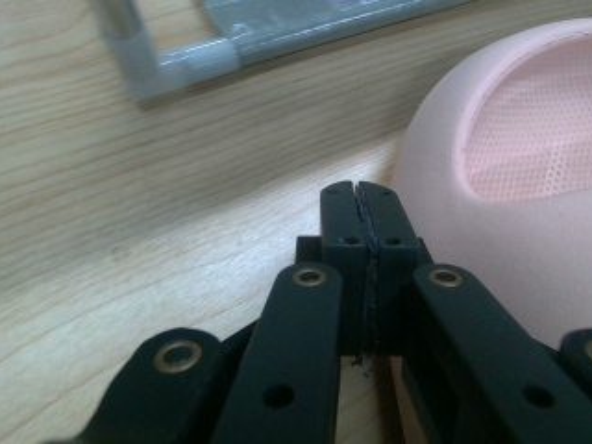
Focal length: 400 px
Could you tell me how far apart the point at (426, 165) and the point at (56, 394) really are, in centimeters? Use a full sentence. The point at (426, 165) and the point at (56, 394) sit about 10.9 cm from each other.
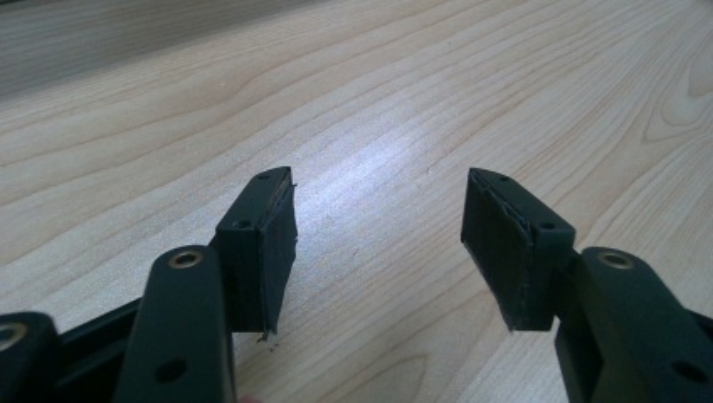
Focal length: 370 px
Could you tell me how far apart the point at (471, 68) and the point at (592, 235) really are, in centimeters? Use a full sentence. The point at (471, 68) and the point at (592, 235) sit about 10.2 cm from each other.
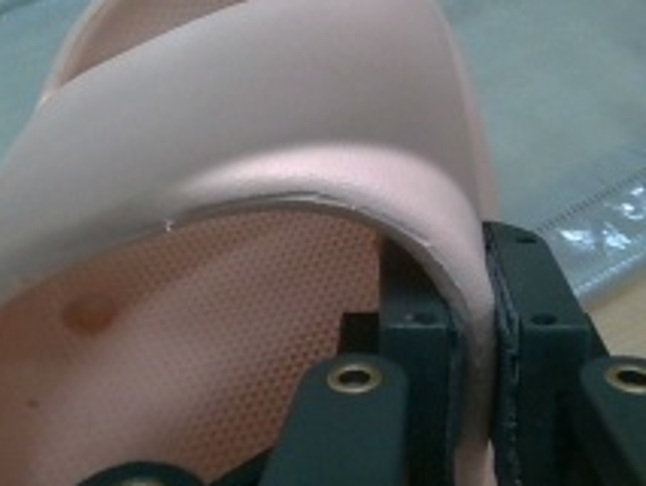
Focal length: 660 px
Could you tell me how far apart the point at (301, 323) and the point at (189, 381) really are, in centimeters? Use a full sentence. The point at (301, 323) and the point at (189, 381) sit about 2.9 cm from each other.
